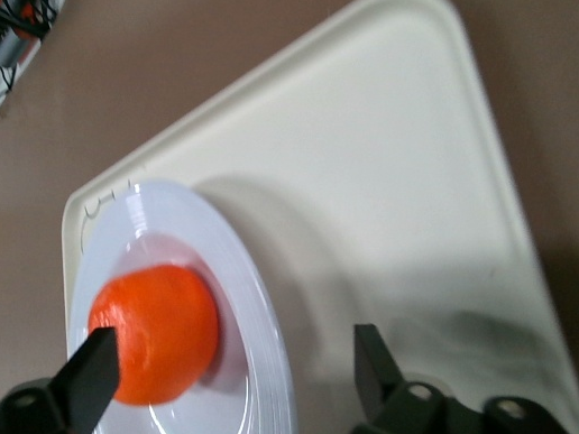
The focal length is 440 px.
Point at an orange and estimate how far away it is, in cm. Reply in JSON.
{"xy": [162, 312], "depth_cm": 21.9}
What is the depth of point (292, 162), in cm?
21.8
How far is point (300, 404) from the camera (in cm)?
20.5
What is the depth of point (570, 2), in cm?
14.1
